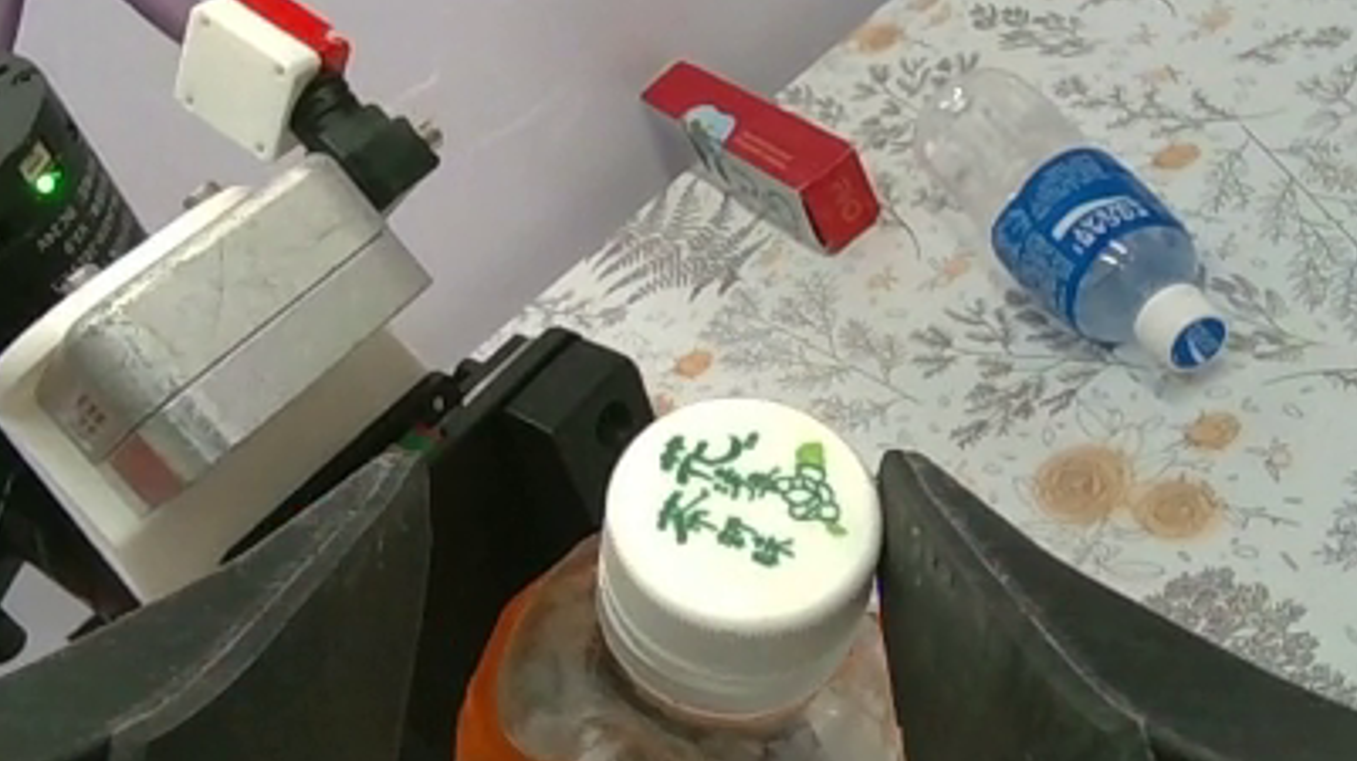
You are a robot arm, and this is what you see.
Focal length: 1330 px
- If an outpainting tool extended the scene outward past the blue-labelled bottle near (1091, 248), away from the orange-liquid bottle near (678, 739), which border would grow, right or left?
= right
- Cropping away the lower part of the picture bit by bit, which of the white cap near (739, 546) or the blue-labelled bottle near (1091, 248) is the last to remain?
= the blue-labelled bottle
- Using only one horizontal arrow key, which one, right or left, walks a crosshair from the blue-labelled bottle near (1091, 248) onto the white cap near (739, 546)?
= left
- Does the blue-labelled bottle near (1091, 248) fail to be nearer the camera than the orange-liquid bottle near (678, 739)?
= yes
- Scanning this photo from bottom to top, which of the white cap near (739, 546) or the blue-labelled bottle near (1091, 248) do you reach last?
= the blue-labelled bottle
